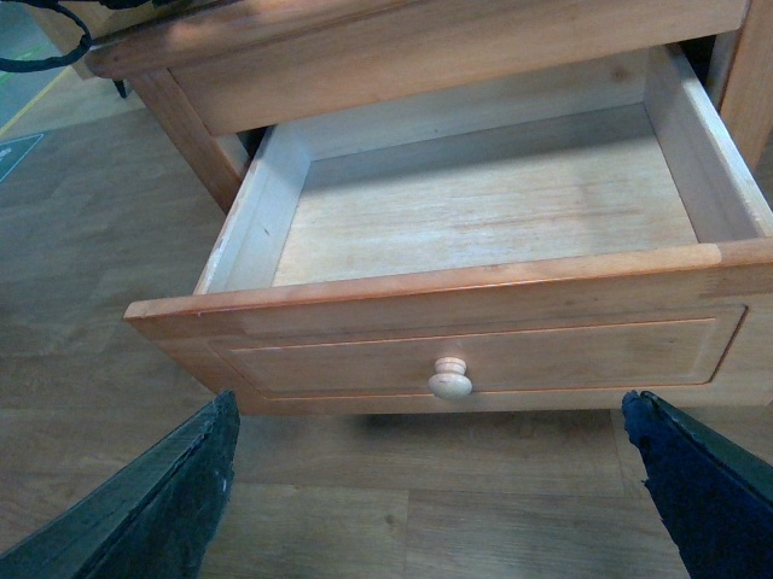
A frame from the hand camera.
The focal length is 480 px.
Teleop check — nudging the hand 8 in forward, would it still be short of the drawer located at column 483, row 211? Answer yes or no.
Yes
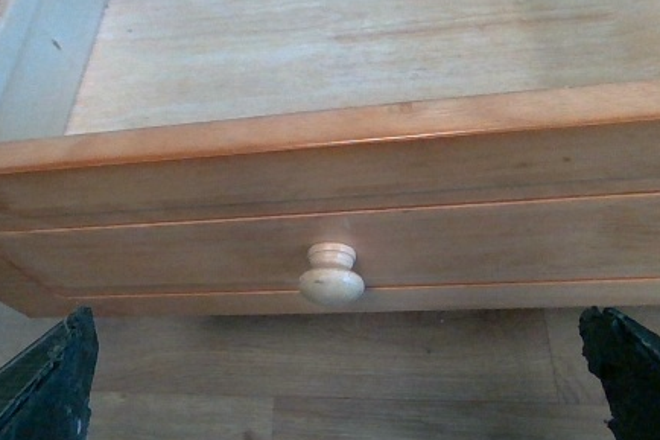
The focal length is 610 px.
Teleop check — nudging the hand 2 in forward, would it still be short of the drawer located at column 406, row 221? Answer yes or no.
Yes
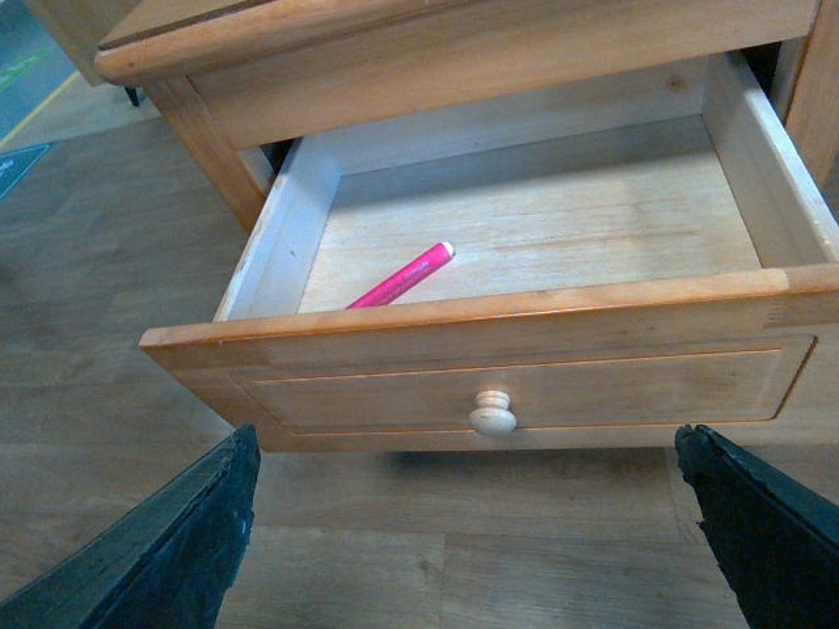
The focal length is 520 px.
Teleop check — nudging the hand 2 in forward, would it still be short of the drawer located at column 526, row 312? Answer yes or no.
Yes
